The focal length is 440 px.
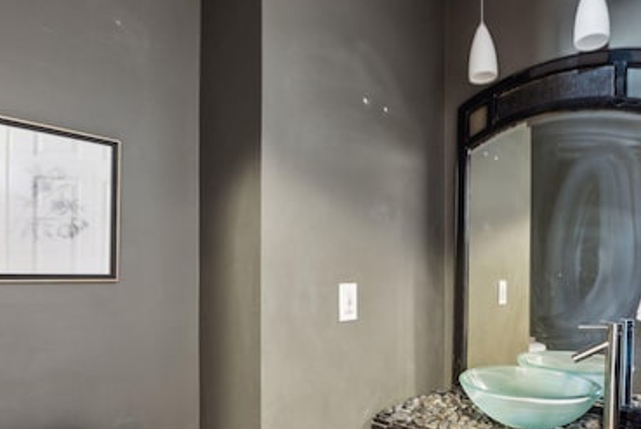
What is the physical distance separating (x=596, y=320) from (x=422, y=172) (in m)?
0.85

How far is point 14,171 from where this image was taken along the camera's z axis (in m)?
1.19

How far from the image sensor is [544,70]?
152 cm

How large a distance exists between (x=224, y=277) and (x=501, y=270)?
1026 mm

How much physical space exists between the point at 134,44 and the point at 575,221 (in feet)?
4.96

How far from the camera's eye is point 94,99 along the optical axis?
1.35 meters

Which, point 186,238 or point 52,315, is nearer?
point 52,315

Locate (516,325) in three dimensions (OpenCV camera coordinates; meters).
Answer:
(0.76, 0.43, 1.54)

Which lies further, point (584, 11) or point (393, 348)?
point (393, 348)

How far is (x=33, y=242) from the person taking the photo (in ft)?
3.96

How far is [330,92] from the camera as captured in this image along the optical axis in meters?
1.46

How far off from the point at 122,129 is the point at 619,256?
5.19 feet

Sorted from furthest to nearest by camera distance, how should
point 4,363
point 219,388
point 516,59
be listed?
1. point 516,59
2. point 219,388
3. point 4,363

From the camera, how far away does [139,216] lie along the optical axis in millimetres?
1402

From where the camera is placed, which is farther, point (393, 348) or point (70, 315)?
point (393, 348)

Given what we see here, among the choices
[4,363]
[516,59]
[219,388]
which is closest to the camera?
[4,363]

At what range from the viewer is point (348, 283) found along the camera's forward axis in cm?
144

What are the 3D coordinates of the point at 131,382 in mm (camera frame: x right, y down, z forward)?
(-550, 508, 1323)

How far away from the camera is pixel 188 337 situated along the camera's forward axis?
1.45m

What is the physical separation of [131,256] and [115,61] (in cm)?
56

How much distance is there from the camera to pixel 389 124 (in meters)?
1.64

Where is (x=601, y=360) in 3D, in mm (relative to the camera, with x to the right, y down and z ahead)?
(968, 501, 1330)

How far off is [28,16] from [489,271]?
1611 millimetres
